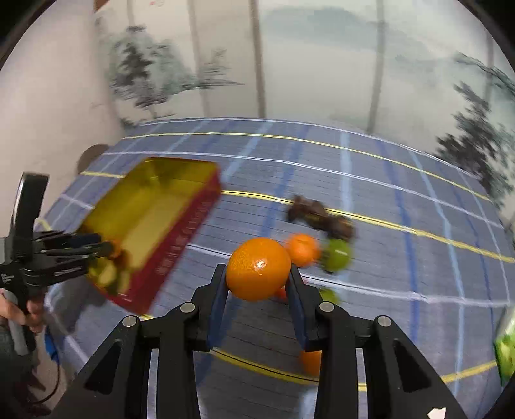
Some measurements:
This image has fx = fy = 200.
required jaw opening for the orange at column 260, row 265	4 centimeters.
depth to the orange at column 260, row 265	10 centimeters.
